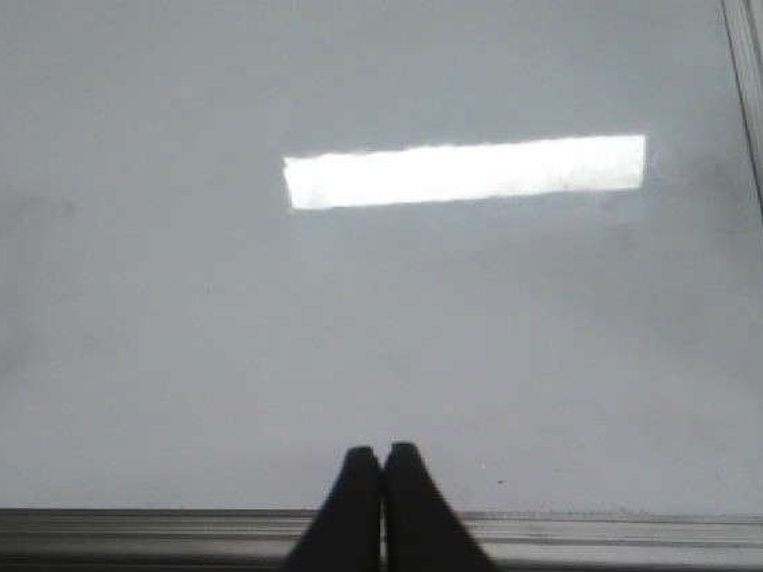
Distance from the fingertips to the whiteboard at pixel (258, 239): twenty centimetres.
